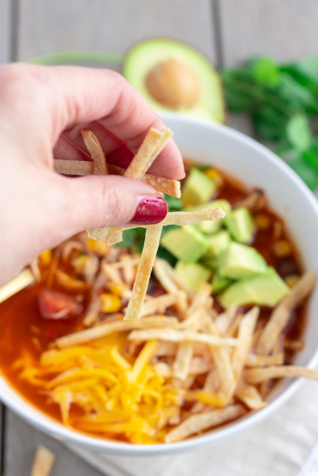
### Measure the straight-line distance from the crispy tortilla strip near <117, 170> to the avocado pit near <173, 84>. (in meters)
Roughly 0.174m.

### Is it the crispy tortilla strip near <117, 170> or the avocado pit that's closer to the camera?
The crispy tortilla strip.

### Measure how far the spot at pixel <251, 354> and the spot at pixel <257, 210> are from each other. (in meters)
Roughly 0.087m.

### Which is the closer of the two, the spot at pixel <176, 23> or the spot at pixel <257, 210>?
The spot at pixel <257, 210>.

